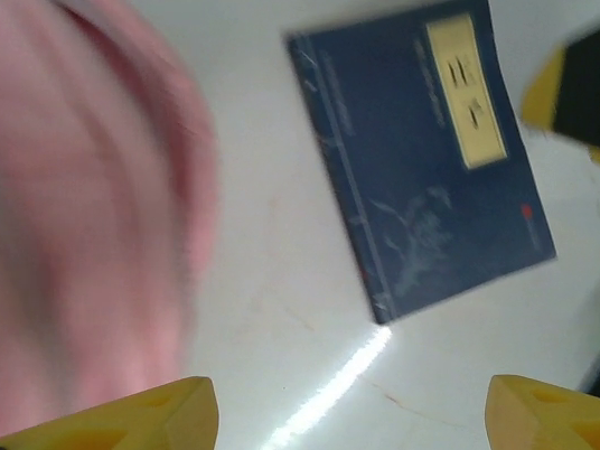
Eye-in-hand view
Q: how far are the fingertips from the pale yellow label at (451, 36)? Measure in centimetres.
=> Approximately 25.7 cm.
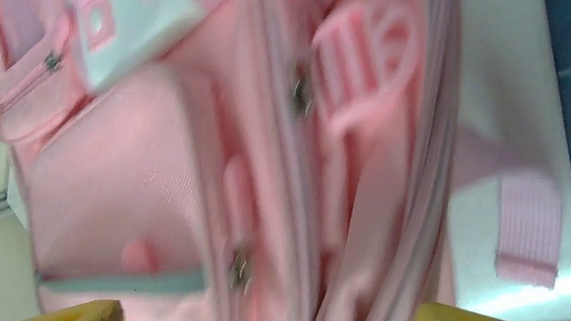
Q: how far are the fingertips from the bag fabric at (221, 143)? Measure in centimetres.
=> Approximately 8.4 cm.
